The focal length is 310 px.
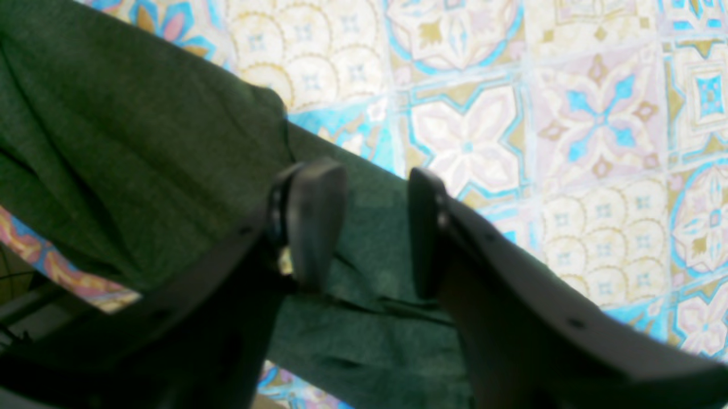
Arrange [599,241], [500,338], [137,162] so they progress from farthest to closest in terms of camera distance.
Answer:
1. [599,241]
2. [137,162]
3. [500,338]

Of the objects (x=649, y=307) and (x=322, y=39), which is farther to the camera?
(x=649, y=307)

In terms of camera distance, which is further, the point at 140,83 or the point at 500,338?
the point at 140,83

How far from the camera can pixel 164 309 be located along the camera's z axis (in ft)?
0.19

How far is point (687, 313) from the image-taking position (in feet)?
0.75

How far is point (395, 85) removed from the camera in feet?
0.63

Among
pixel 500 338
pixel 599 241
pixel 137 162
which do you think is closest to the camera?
pixel 500 338

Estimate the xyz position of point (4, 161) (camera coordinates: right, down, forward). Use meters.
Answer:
(-0.211, -0.025, 0.179)

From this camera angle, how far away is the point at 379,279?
0.605 feet

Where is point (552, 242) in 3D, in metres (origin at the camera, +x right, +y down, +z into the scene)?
(0.129, 0.026, 0.213)

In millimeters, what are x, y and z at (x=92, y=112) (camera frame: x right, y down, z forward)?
(-156, -53, 177)

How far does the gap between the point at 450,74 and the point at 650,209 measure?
0.17 meters

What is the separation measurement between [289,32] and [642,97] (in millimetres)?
228

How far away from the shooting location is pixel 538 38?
0.19 meters

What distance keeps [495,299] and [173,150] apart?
170mm

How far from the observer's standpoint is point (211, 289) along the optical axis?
6.3 centimetres

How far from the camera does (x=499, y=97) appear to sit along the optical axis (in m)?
0.20

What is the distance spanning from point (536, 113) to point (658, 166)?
3.76 inches

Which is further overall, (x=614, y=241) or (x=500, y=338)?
(x=614, y=241)

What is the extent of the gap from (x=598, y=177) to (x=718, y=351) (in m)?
0.18

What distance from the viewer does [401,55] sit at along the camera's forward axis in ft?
0.62

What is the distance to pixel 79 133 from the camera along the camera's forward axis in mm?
179

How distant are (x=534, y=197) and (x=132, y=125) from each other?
251mm
